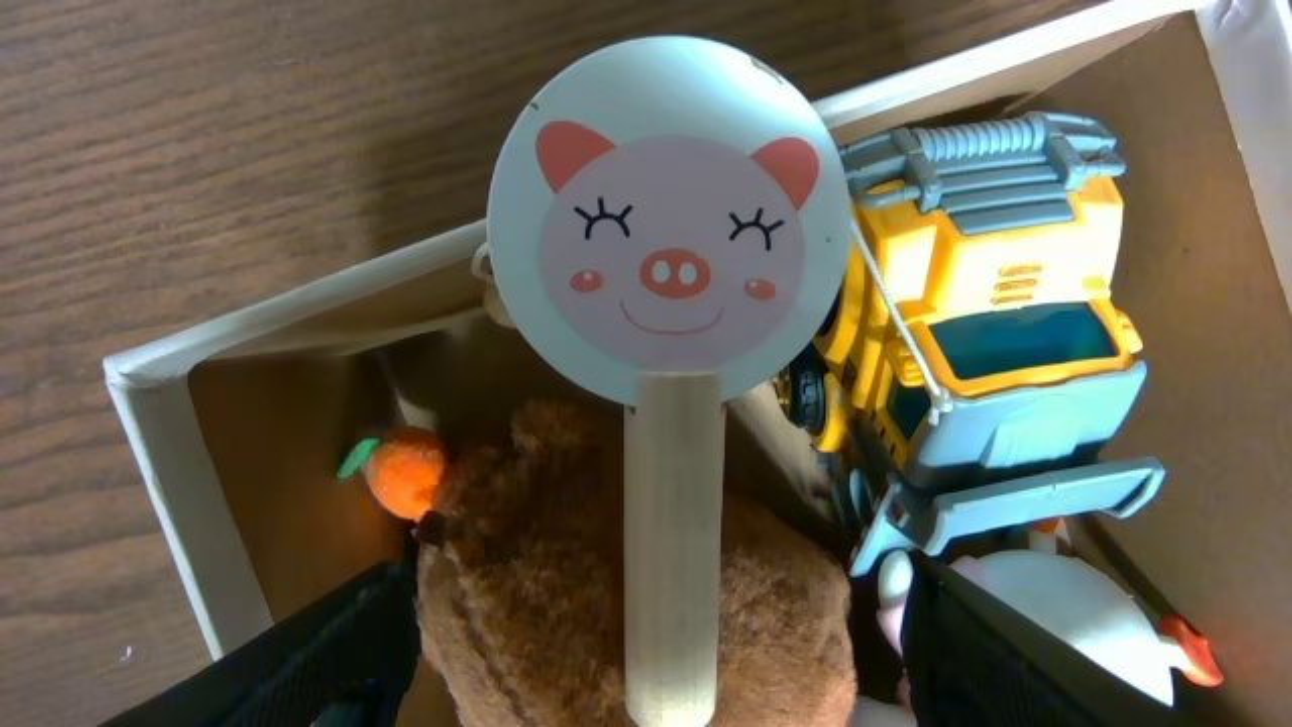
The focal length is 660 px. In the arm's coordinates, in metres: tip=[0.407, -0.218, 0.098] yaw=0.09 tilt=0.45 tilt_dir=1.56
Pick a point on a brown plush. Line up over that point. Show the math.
Brown plush: pixel (521, 562)
Where the gripper would land: (644, 592)
Error right in the picture ≈ -0.024 m
Error up in the picture ≈ -0.006 m (measured in the arm's xy plane; from this camera angle, the point appears above the landing spot)
Picture right, in the arm's axes = (cos(yaw), sin(yaw)) = (cos(0.09), sin(0.09)) = (0.996, 0.090)
Picture up, in the arm's axes = (-sin(yaw), cos(yaw)) = (-0.090, 0.996)
Move = error right × picture right + error up × picture up = -0.024 × (0.996, 0.090) + (-0.006) × (-0.090, 0.996) = (-0.023, -0.008) m
Target = tip + move = (0.407, -0.218) + (-0.023, -0.008) = (0.384, -0.226) m
Distance to move = √((-0.023)² + (-0.008)²) = 0.024 m
Lined up before moving (within 0.02 m)? 0.024 ≥ 0.02, so no
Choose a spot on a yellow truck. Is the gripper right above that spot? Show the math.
Yellow truck: pixel (965, 376)
Where the gripper would land: (644, 592)
Error right in the picture ≈ 0.058 m
Error up in the picture ≈ 0.032 m
Picture right, in the arm's axes = (cos(yaw), sin(yaw)) = (cos(0.09), sin(0.09)) = (0.996, 0.090)
Picture up, in the arm's axes = (-sin(yaw), cos(yaw)) = (-0.090, 0.996)
Move = error right × picture right + error up × picture up = 0.058 × (0.996, 0.090) + 0.032 × (-0.090, 0.996) = (0.055, 0.037) m
Target = tip + move = (0.407, -0.218) + (0.055, 0.037) = (0.462, -0.181) m
Distance to move = √(0.055² + 0.037²) = 0.066 m
Lined up (within 0.02 m)? 0.066 ≥ 0.02, so no
